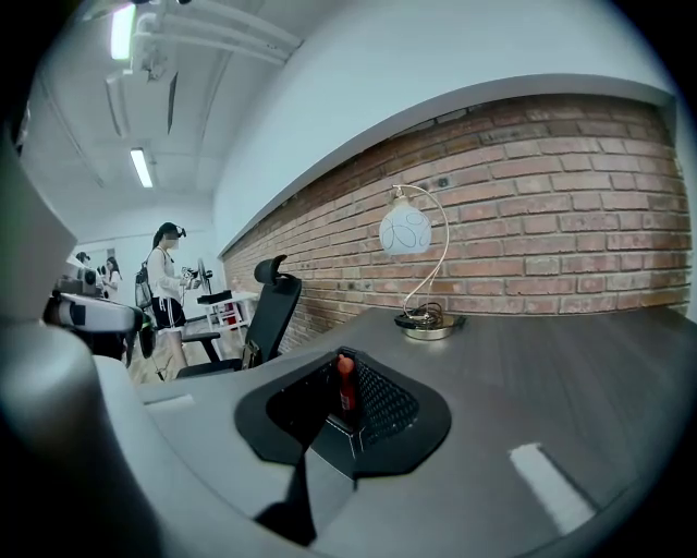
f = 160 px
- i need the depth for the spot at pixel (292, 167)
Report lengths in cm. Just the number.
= 76.0
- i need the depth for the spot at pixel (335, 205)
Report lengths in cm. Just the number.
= 77.8
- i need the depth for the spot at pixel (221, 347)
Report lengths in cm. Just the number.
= 184.6
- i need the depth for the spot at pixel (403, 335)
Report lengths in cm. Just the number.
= 42.8
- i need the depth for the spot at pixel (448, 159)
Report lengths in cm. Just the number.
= 42.9
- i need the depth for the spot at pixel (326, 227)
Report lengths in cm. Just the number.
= 84.5
